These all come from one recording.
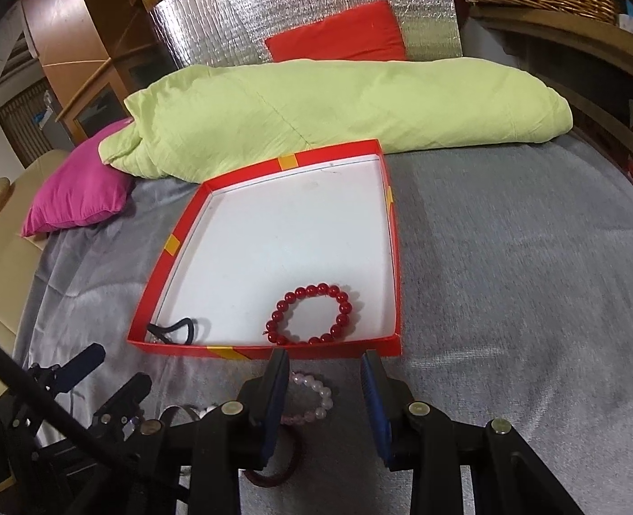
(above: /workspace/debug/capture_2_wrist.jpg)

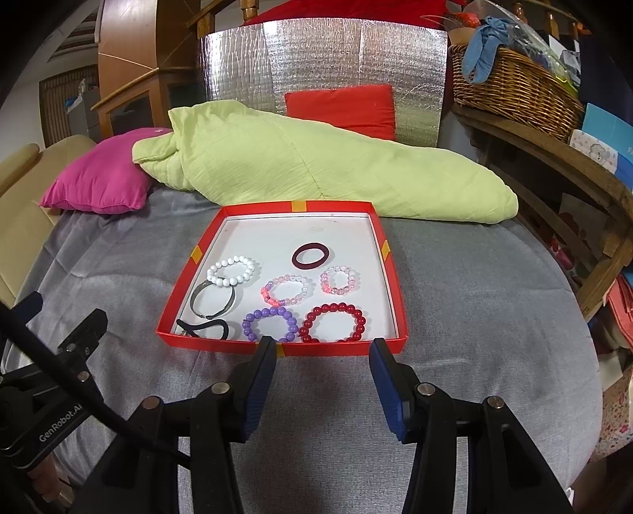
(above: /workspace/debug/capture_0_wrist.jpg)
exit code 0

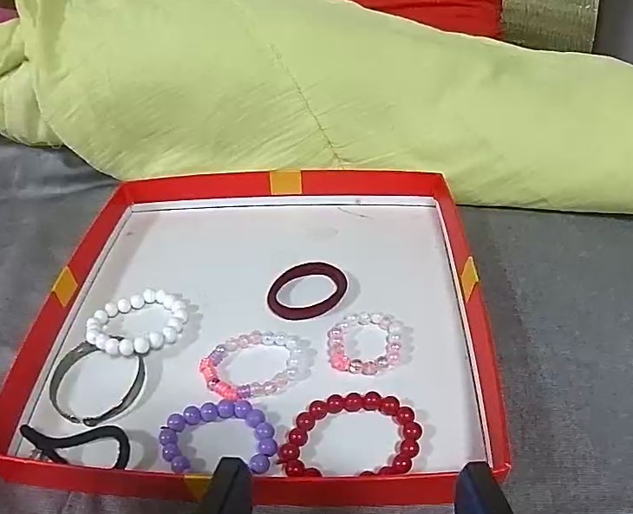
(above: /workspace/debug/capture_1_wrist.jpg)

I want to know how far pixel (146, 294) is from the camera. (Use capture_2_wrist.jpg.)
10.9 inches
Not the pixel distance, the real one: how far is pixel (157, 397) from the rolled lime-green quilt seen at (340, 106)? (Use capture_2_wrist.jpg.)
16.3 inches
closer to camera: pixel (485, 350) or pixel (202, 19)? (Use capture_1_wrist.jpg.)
Pixel (485, 350)
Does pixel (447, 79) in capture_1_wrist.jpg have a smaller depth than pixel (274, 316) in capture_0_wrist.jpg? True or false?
False
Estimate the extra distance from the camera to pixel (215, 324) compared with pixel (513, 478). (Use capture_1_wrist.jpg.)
3.8 inches
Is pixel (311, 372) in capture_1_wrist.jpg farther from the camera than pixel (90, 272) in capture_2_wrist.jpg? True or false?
False
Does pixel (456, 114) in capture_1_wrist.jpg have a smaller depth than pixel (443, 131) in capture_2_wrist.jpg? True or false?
False
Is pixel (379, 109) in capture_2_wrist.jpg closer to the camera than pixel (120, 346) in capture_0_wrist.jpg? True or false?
False
